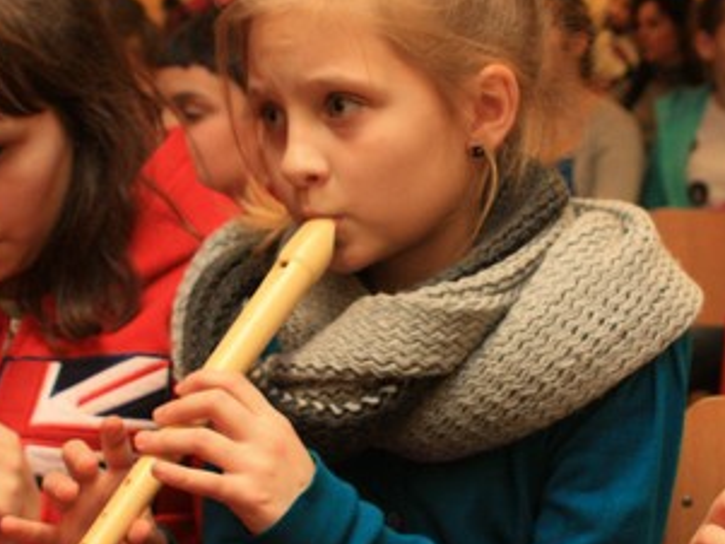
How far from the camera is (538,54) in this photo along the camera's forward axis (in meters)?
1.40

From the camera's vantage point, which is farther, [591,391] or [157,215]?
[157,215]

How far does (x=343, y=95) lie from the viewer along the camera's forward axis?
50.7 inches

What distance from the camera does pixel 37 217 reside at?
1.53 meters

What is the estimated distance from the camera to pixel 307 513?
44.1 inches

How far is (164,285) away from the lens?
62.0 inches

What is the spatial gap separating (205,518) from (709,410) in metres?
0.47

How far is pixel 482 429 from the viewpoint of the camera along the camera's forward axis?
1.25 metres

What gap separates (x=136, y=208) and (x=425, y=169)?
0.39 m

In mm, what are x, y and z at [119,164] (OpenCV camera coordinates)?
(-225, -99, 1575)

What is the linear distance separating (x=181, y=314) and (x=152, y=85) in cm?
41

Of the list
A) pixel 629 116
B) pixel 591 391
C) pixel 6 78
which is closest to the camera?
pixel 591 391

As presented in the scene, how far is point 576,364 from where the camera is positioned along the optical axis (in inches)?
48.4

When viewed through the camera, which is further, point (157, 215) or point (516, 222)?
point (157, 215)

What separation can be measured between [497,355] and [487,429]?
0.19 ft

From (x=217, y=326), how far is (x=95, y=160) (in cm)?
27

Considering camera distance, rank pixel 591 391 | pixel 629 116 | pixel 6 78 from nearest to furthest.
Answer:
pixel 591 391 < pixel 6 78 < pixel 629 116

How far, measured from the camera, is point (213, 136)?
253cm

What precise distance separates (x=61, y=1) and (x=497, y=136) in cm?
44

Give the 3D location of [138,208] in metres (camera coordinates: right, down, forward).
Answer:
(-0.21, -0.06, 1.60)

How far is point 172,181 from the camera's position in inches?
64.6

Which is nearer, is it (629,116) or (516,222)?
(516,222)

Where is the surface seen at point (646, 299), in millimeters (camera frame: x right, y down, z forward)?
(214, 21, 1264)
